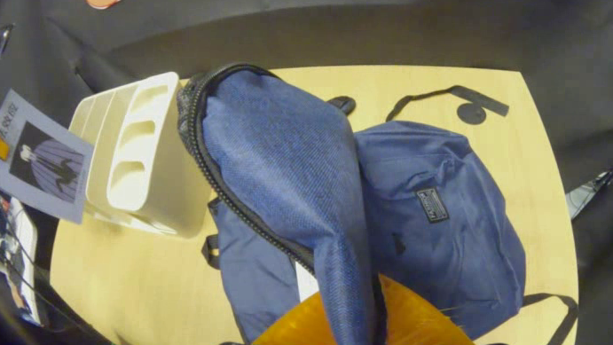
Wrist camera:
Question: So is the spot at pixel (308,16) further from the camera than 10 inches, would you say? Write 1 for yes and 0 for no.
Answer: 1

Question: What's the camera depth reading for the navy fabric schoolbag seen at (438,223)?
Answer: The navy fabric schoolbag seen at (438,223) lies at roughly 13.1 inches from the camera.

Question: How far is the navy fabric schoolbag seen at (438,223) away from the spot at pixel (308,16)?
Answer: Measured point to point, the navy fabric schoolbag seen at (438,223) and the spot at pixel (308,16) are 18.5 inches apart.

Question: what is distance of the spot at pixel (407,212) to the camera
Answer: In this image, the depth of the spot at pixel (407,212) is roughly 13.7 inches.

Question: How much depth separates the spot at pixel (254,102) from the spot at pixel (522,11)?
Answer: Measured from the camera, the spot at pixel (522,11) sits behind the spot at pixel (254,102) by 8.1 inches.

Question: At what distance from the camera does the spot at pixel (138,162) appear?
Answer: Relative to the camera, the spot at pixel (138,162) sits at a depth of 16.0 inches.

Question: distance camera the spot at pixel (423,19)
Answer: The z-distance from the camera to the spot at pixel (423,19) is 17.0 inches.

